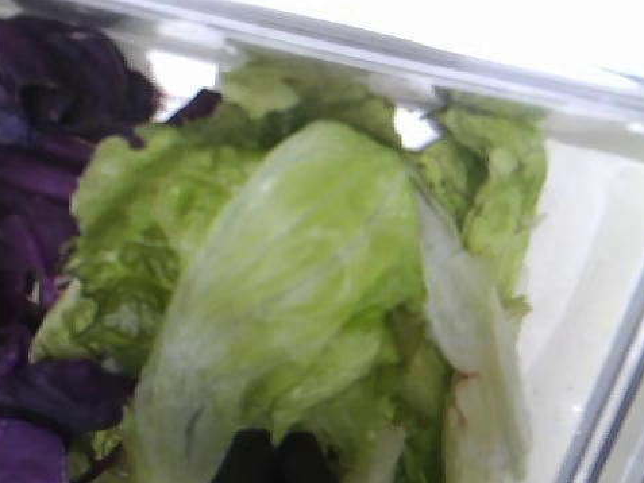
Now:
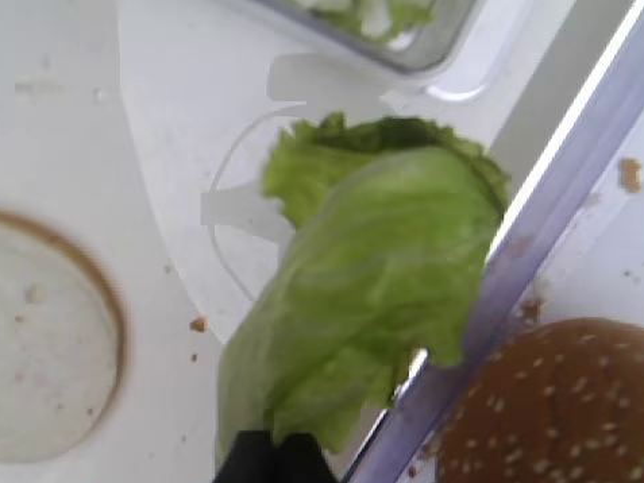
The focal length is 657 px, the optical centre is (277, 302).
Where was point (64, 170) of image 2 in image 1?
out of view
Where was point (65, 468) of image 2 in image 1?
out of view
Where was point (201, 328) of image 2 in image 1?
out of view
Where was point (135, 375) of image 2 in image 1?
out of view
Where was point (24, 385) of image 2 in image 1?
out of view
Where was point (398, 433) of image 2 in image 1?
out of view
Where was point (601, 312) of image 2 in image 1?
out of view
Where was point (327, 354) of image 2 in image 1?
moved
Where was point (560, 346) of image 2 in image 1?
out of view
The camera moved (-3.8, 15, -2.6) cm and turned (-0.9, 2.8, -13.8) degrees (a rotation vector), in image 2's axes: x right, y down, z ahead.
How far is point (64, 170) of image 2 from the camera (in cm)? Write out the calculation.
Match in image 1: out of view, so can't triangulate
Depth ~ 21.9 cm
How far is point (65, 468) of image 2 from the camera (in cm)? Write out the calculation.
Match in image 1: out of view, so can't triangulate
Depth ~ 25.6 cm
